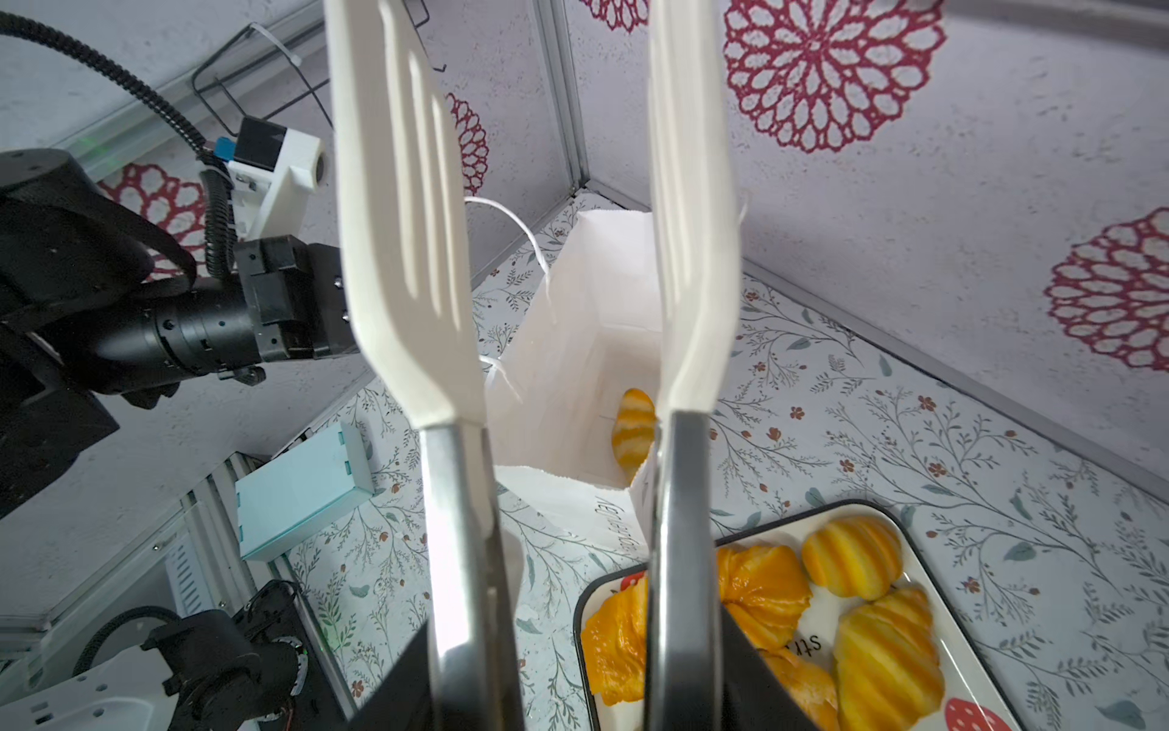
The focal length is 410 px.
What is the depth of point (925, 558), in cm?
41.7
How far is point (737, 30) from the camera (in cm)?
45.1
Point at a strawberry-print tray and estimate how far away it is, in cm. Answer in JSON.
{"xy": [984, 699], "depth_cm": 35.5}
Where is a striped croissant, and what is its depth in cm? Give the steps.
Location: (635, 412)
Opposite edges: (623, 471), (644, 392)
Size in pixels = √((644 − 623)² + (471 − 392)²) = 82 px
True size ≈ 9.7 cm
Depth = focal length × true size / size in pixels = 410 × 9.7 / 82 = 48.5 cm
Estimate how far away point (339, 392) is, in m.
0.698
